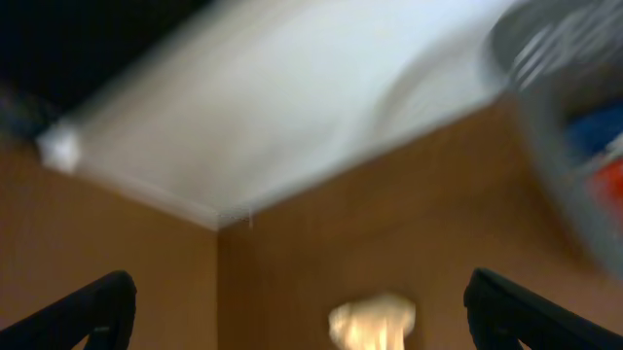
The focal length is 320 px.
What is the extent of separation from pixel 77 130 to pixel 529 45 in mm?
632

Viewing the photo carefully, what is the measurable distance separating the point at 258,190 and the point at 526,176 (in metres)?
0.51

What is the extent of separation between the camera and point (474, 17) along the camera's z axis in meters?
0.43

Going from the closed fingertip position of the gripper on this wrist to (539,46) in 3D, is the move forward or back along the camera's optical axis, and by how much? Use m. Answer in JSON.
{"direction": "forward", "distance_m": 0.240}

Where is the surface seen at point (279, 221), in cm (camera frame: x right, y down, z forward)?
(-7.7, 10.5, 73.6)

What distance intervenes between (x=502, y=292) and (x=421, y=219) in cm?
50.9

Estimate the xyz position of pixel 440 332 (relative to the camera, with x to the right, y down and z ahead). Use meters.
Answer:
(0.195, 0.240, 0.479)

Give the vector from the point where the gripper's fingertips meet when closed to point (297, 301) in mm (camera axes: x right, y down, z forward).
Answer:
(-30, 216, 532)

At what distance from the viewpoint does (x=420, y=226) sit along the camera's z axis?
560mm

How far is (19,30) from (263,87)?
309 millimetres

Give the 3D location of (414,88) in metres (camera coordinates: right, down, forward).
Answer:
(0.168, -0.145, 0.524)

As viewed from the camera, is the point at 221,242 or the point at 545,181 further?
the point at 221,242

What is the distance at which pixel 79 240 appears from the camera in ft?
1.75

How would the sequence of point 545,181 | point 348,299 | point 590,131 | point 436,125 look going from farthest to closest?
1. point 436,125
2. point 348,299
3. point 545,181
4. point 590,131

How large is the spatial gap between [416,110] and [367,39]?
0.622 ft

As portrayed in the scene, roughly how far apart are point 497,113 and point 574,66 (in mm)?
199

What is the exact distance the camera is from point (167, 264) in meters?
0.66

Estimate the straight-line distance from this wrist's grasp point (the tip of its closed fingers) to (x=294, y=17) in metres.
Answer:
0.38

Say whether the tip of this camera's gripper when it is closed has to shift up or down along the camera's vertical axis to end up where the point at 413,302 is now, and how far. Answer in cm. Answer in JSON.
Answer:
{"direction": "down", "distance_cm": 17.4}

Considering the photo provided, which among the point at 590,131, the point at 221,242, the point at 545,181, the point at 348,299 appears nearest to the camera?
the point at 590,131

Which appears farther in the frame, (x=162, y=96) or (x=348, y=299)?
(x=348, y=299)

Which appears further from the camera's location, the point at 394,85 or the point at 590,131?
the point at 394,85

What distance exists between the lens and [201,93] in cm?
46.6

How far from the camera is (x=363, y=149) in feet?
2.11

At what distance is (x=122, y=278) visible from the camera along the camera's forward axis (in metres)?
0.08

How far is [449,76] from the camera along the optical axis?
20.21 inches

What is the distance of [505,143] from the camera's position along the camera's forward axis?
1.773 ft
